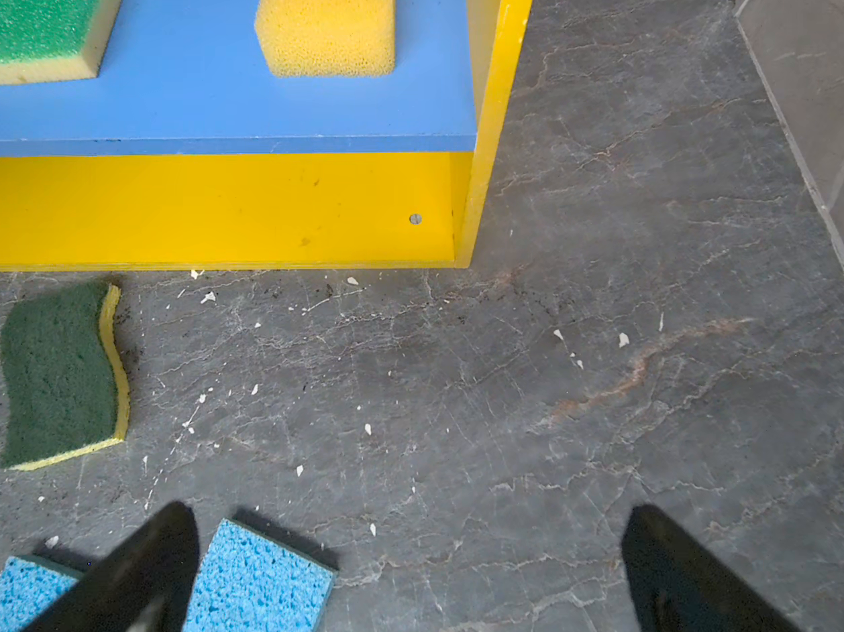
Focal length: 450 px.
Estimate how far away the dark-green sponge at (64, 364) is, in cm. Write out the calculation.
Physical span ≈ 11.0 cm
Edge pixels: (64, 290), (65, 458)
Apparent span = √((65 − 64)² + (458 − 290)²) = 168 px
Depth = focal length × physical span ÷ apparent span = 450 × 11.0 ÷ 168 = 29.5 cm
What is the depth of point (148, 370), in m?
0.326
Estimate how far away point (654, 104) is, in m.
0.430
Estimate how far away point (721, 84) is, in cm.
44.1
